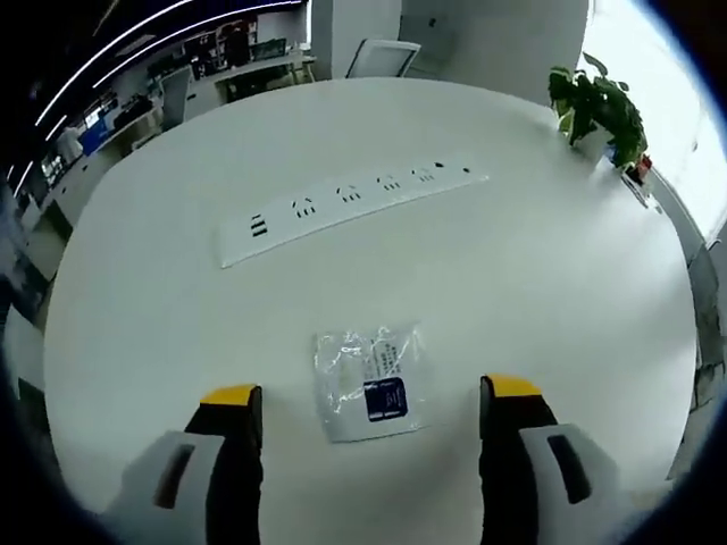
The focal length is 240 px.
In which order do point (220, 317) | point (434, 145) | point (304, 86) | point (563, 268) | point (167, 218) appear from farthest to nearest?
point (304, 86)
point (434, 145)
point (167, 218)
point (563, 268)
point (220, 317)

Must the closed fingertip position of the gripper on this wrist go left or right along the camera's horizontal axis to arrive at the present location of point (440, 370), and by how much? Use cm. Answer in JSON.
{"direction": "right", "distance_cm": 4.7}

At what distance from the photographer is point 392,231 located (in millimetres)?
200

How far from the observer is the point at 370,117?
1.168ft

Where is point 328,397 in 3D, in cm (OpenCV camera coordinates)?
(-2.4, 7.4, 12.5)

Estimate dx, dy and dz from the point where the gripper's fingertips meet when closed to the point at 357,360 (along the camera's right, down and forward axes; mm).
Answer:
(-5, 4, 15)

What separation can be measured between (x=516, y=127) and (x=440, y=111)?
226mm

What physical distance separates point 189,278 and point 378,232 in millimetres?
172

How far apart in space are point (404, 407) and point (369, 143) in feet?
0.99

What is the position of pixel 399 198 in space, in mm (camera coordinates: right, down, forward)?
(29, -71, 225)

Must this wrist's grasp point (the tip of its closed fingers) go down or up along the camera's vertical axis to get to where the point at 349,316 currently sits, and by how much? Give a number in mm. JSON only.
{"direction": "up", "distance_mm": 21}

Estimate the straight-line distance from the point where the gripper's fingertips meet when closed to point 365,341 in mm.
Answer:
23

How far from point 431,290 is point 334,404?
0.334 feet

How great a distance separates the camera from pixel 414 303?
162 millimetres

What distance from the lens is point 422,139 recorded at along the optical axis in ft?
1.02

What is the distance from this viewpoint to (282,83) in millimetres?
2078

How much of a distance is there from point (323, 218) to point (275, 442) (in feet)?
0.58

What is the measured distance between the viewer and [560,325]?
0.499ft

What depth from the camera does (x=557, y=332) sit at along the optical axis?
0.488 ft

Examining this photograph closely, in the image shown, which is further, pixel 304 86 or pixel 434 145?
pixel 304 86

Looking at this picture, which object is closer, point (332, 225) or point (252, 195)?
point (332, 225)

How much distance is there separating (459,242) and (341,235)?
3.97 inches

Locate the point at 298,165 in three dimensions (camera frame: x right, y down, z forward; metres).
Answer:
(-0.084, -0.126, 0.256)

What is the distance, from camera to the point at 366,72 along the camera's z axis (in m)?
0.68

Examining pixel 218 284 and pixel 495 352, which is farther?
pixel 218 284

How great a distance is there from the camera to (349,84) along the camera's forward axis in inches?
20.94

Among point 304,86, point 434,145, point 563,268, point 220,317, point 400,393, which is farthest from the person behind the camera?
point 304,86
